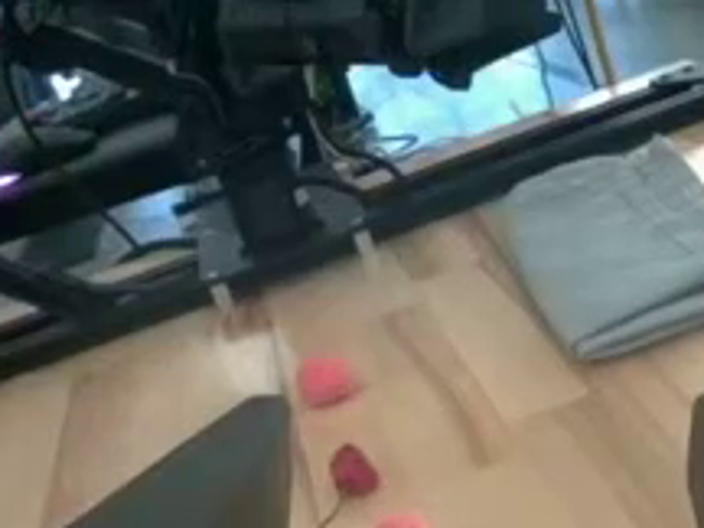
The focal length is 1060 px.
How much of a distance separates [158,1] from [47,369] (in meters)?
0.271

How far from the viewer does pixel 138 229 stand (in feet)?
3.402

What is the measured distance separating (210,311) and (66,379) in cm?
10.7

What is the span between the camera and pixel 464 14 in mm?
591

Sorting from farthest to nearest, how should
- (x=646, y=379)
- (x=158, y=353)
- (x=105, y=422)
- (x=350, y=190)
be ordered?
1. (x=350, y=190)
2. (x=158, y=353)
3. (x=105, y=422)
4. (x=646, y=379)

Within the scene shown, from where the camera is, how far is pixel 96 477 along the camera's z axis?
57.5 cm

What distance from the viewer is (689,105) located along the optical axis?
0.789 meters

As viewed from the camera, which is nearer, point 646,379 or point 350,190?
point 646,379

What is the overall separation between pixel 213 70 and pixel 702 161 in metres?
0.335

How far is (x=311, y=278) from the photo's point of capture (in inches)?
29.60

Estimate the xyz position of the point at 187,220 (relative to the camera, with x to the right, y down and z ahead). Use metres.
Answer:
(-0.123, -0.033, 0.806)

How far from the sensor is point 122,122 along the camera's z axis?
1.170 metres

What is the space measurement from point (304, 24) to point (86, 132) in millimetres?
595

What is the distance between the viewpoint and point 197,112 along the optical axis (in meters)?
0.716

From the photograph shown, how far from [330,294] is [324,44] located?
0.169m

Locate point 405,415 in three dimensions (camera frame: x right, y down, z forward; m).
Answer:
(0.027, 0.074, 0.519)

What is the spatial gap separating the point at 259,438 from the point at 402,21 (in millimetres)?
522

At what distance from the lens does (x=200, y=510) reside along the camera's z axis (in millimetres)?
79

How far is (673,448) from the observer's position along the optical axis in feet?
1.378

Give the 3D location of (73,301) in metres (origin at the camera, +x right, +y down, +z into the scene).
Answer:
(-0.201, 0.027, 0.778)

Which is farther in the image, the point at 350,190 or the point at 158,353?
the point at 350,190

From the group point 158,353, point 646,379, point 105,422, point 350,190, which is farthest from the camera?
point 350,190
